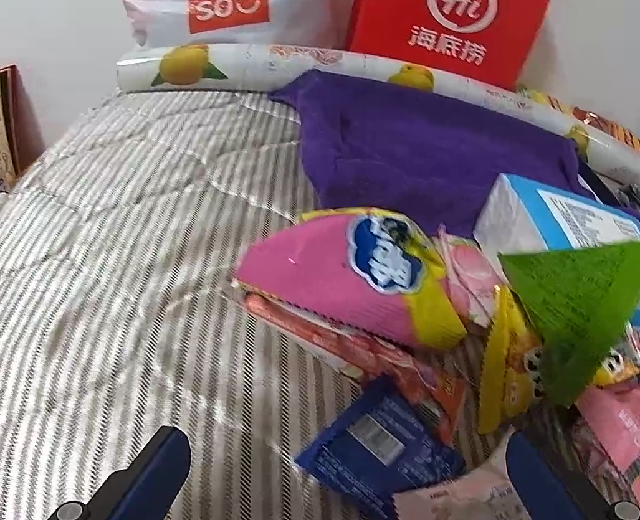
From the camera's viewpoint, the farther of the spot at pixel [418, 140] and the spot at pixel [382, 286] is the spot at pixel [418, 140].
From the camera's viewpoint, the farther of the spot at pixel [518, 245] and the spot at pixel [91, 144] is the spot at pixel [91, 144].
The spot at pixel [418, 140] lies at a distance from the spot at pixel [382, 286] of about 0.262m.
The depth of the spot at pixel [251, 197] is 0.262m.
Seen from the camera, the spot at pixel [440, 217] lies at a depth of 0.250m.
